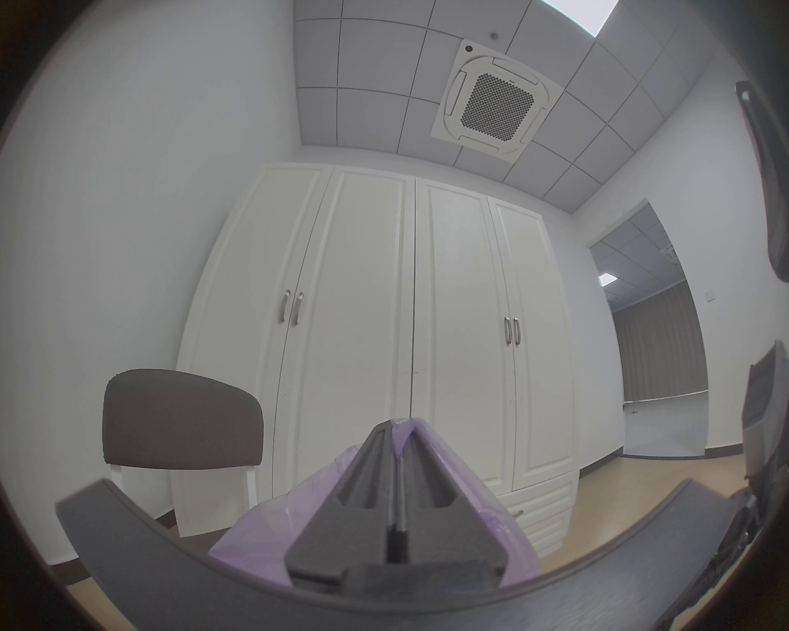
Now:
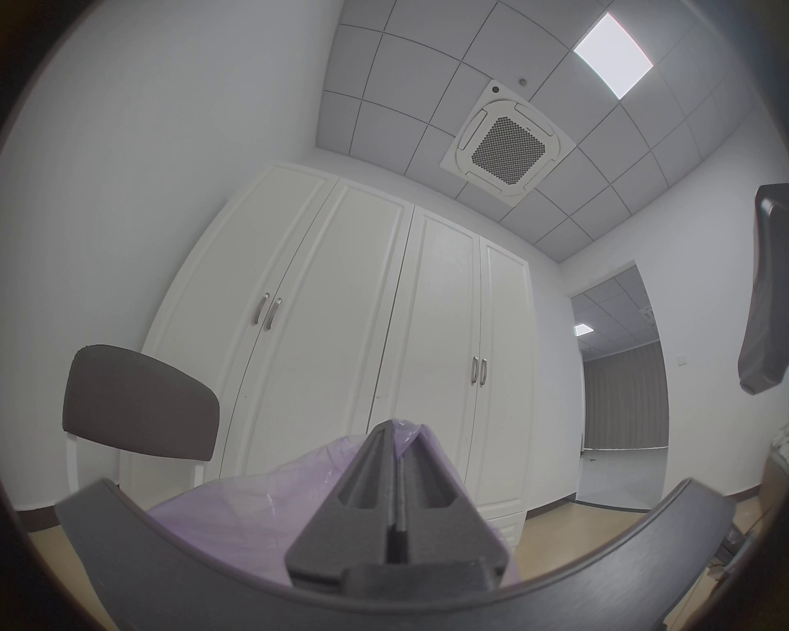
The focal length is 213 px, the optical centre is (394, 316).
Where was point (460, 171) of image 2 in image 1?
[453, 136]
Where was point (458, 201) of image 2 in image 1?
[457, 168]
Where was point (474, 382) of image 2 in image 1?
[509, 343]
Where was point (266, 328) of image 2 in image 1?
[294, 324]
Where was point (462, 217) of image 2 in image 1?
[465, 183]
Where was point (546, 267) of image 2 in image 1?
[559, 219]
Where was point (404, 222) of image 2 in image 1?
[409, 196]
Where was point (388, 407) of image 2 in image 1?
[428, 380]
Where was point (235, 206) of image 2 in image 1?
[238, 215]
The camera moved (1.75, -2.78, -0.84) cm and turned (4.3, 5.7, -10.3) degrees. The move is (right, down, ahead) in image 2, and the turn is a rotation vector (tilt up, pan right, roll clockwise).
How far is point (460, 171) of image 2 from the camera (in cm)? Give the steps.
In image 1: (453, 136)
Lens distortion: too large to triangulate
Depth ~ 176.9 cm
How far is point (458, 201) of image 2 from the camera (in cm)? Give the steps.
In image 1: (457, 168)
Lens distortion: too large to triangulate
Depth ~ 213.2 cm
